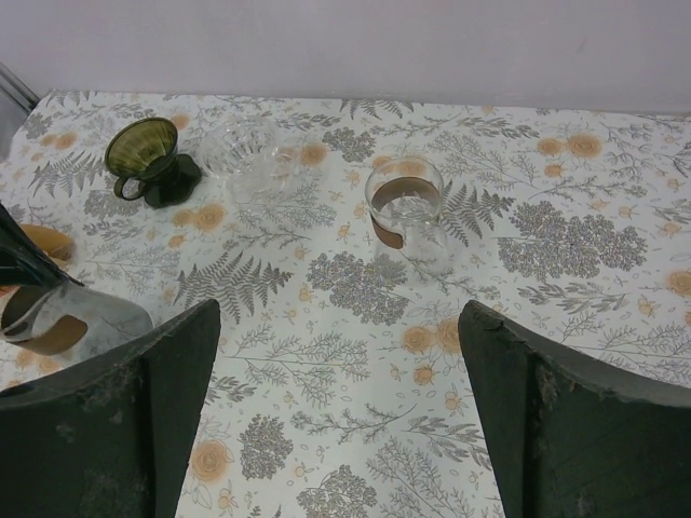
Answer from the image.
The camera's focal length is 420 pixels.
Camera-wise, the spot at pixel (534,96) or the spot at pixel (634,398), which is closer? Use a full sentence.
Answer: Comparing how far the spot at pixel (534,96) and the spot at pixel (634,398) are from the camera, the nearer is the spot at pixel (634,398).
how much deeper in the frame is the spot at pixel (322,477) than the spot at pixel (610,473)
[cm] Use a full sentence.
Answer: The additional distance from the camera to the spot at pixel (322,477), beyond the spot at pixel (610,473), is 34.1 cm.
Report the depth value at the spot at pixel (367,325). [cm] Use a full sentence.
Answer: The depth of the spot at pixel (367,325) is 47.3 cm.
i need the depth for the spot at pixel (39,109)
[cm] Use a full sentence.
Answer: From the lens, the spot at pixel (39,109) is about 79.8 cm away.
Need depth of the spot at pixel (106,426) from the camera. [cm] Use a full sentence.
Answer: The spot at pixel (106,426) is at a depth of 7.9 cm.
Tell me how far it is between the spot at pixel (322,477) and the spot at pixel (634,398). [cm] Use a full sentence.
Answer: The spot at pixel (322,477) and the spot at pixel (634,398) sit about 39.8 cm from each other.
